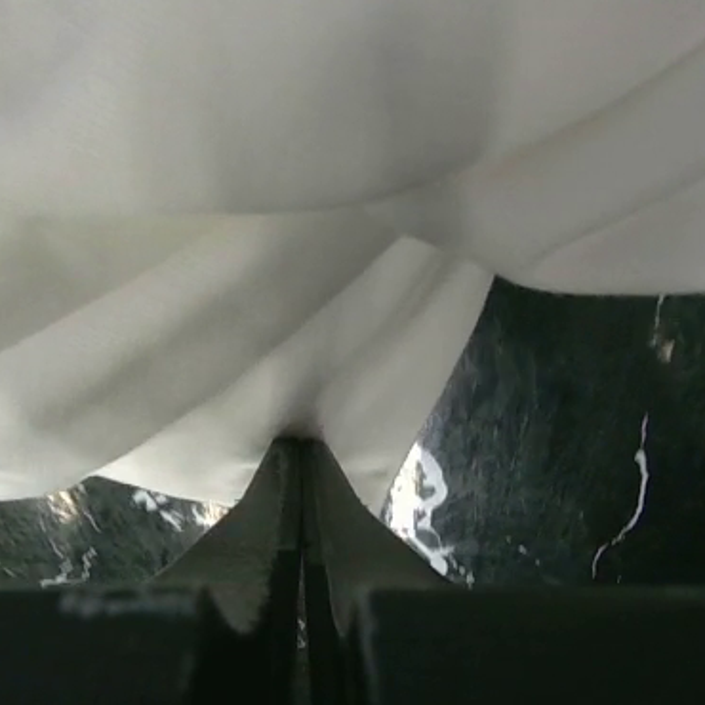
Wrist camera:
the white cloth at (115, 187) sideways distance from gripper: Left: 2.7cm.
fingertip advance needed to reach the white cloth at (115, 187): 0.8cm.
